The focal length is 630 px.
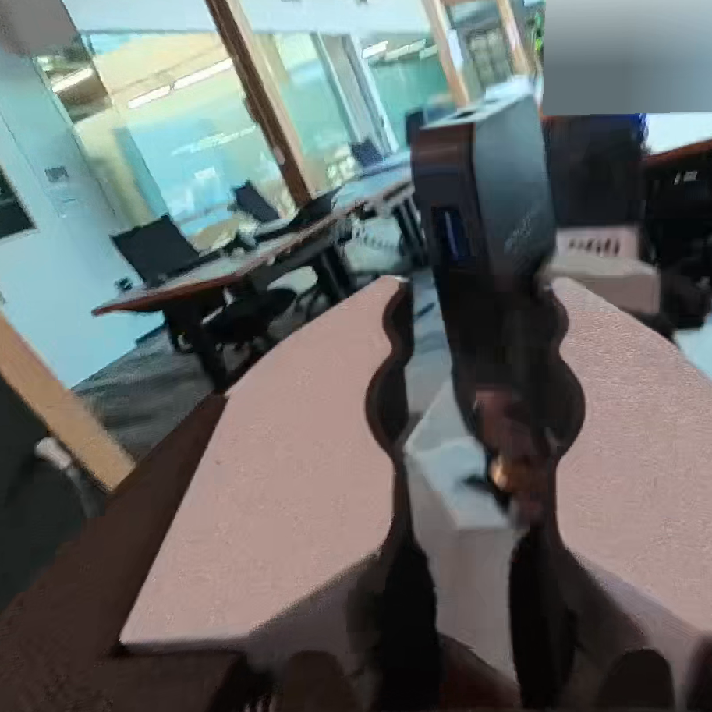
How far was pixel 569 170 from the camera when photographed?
267mm

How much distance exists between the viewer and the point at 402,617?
18.02 inches

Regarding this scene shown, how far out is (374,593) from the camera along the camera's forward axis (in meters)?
0.072

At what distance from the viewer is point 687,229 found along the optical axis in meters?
2.011

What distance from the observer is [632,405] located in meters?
0.085

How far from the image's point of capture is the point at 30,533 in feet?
1.430

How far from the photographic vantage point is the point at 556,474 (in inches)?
3.04
